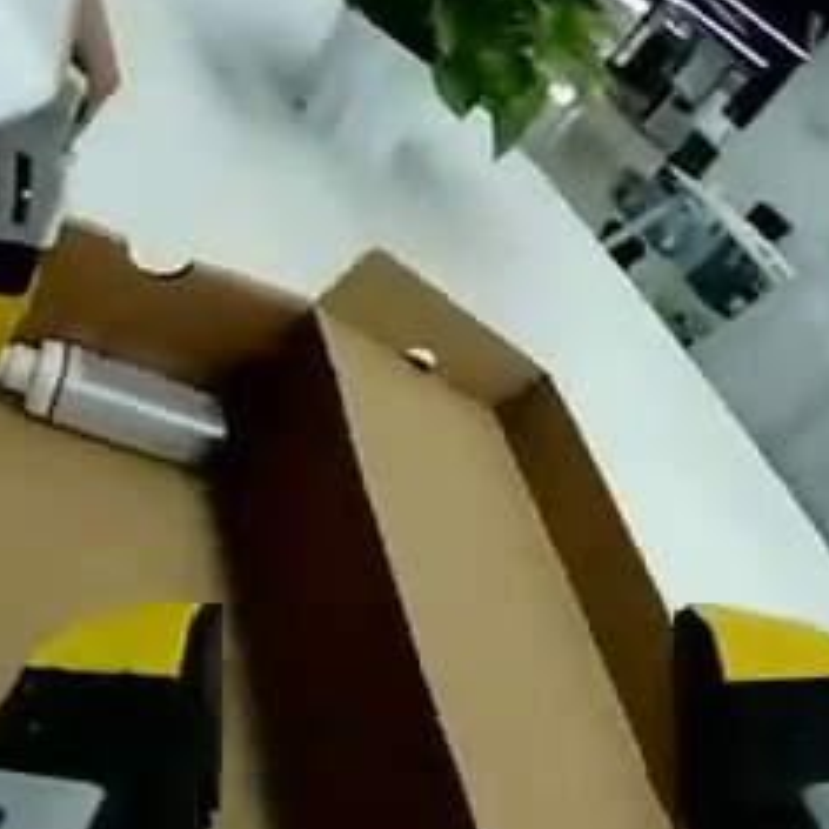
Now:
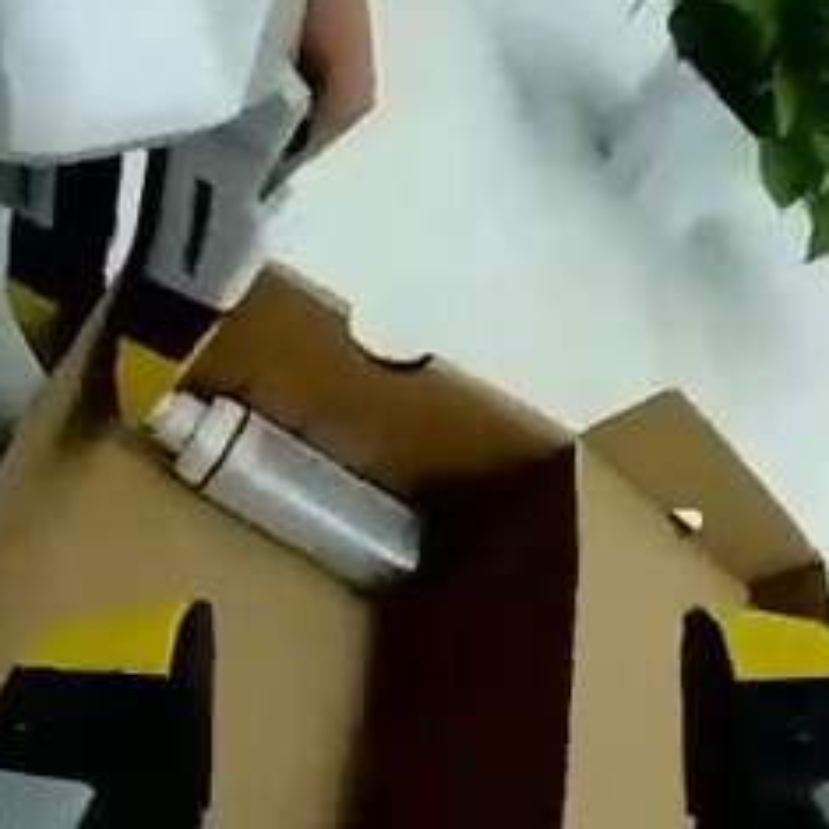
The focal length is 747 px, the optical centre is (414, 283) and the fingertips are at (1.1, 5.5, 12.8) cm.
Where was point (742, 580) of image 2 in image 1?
[487, 403]
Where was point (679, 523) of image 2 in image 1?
[415, 361]
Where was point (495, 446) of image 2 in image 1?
[265, 327]
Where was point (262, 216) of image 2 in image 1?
[66, 168]
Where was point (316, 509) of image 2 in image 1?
[141, 407]
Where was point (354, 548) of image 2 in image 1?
[183, 434]
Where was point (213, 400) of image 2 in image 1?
[40, 343]
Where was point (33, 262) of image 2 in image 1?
out of view
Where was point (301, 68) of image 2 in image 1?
[76, 63]
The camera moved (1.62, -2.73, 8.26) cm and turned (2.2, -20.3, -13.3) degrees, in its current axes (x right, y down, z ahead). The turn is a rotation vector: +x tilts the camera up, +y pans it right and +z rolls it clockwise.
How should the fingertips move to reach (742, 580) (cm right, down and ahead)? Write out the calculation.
Same point in image 1: (487, 403)
Lens distortion: too large to triangulate
Estimated depth ≈ 30.1 cm
Right of the camera ≈ 15.1 cm
Down from the camera ≈ 13.7 cm
Offset = (right, down, depth) - fingertips = (15.1, 13.7, 30.1) - (1.1, 5.5, 12.8) = (14.0, 8.2, 17.3) cm
If I closed now, would that point be between the fingertips? no
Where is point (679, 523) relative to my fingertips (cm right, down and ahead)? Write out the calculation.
Same point in image 1: (415, 361)
Lens distortion: too large to triangulate
Estimated depth ≈ 27.6 cm
Right of the camera ≈ 10.6 cm
Down from the camera ≈ 9.7 cm
Offset = (right, down, depth) - fingertips = (10.6, 9.7, 27.6) - (1.1, 5.5, 12.8) = (9.5, 4.2, 14.8) cm
If I closed now, would that point be between the fingertips? no
